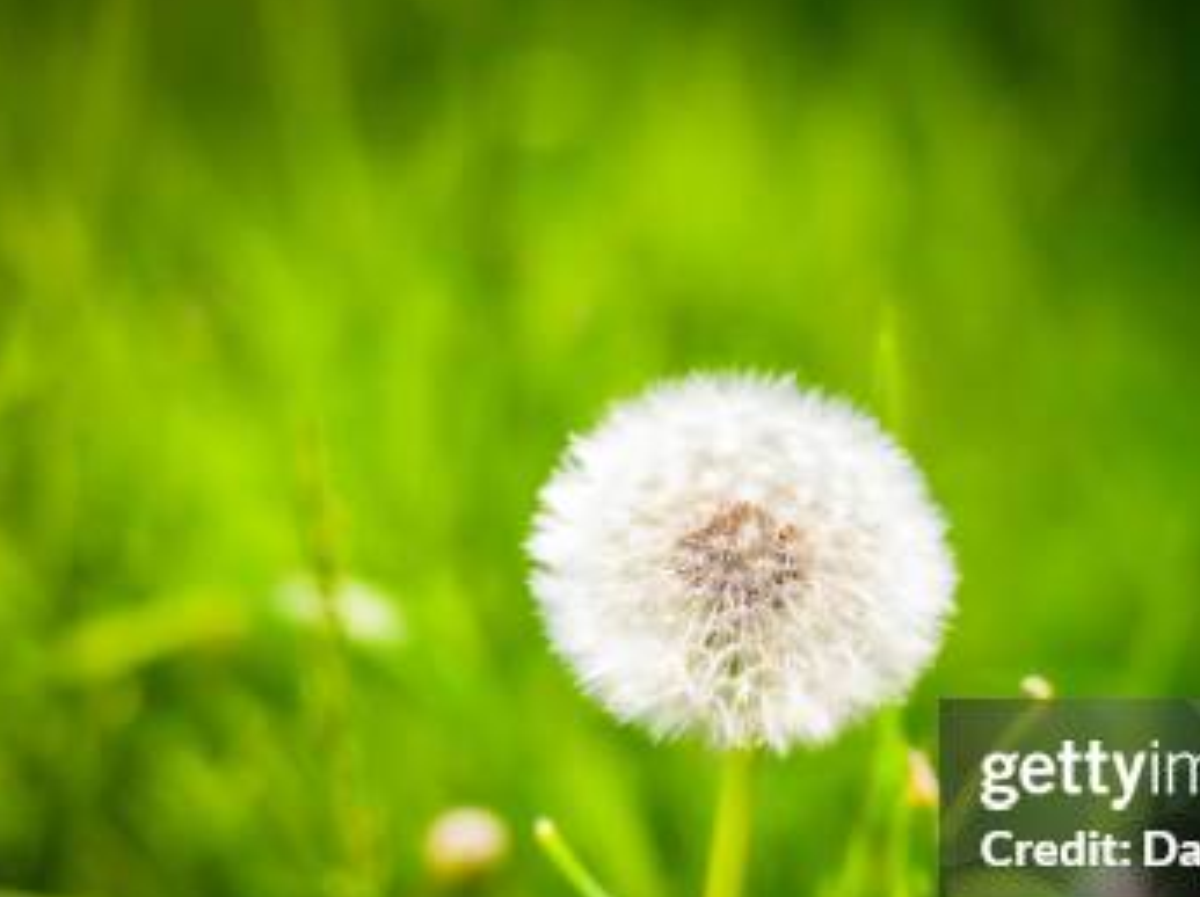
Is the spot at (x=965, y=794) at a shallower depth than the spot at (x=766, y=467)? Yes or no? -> No
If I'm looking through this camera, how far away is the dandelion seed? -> 0.289m
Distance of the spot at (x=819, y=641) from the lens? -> 0.286m
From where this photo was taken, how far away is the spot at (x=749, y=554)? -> 0.289m
